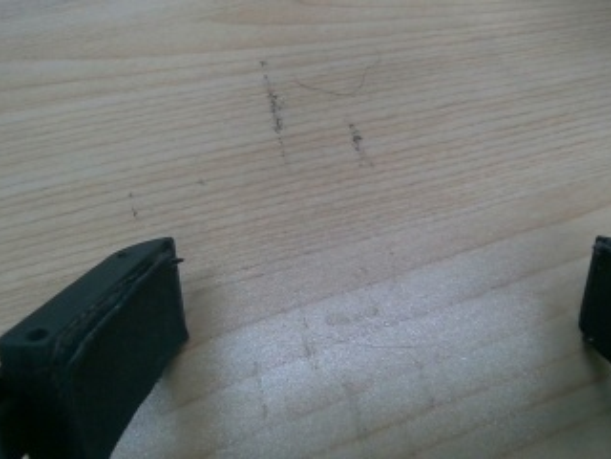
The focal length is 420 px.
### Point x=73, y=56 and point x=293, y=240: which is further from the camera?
point x=73, y=56

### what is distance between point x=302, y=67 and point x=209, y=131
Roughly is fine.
around 4 centimeters

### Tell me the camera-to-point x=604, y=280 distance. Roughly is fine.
around 8 centimeters

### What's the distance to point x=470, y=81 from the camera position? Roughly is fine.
around 13 centimeters

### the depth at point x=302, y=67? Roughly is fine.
around 13 centimeters

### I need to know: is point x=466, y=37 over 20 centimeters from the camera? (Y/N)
N

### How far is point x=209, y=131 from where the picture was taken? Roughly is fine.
around 12 centimeters

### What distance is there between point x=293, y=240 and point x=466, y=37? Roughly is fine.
around 9 centimeters

